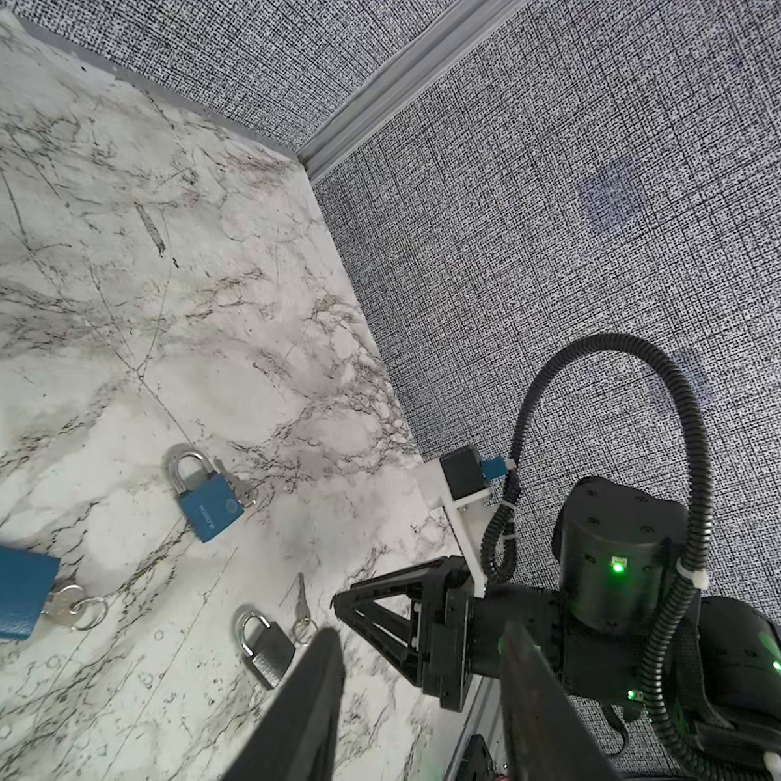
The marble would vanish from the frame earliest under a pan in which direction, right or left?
Right.
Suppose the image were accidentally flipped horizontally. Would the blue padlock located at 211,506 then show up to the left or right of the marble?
Left.
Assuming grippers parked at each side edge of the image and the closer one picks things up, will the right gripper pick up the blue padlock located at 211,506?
No.
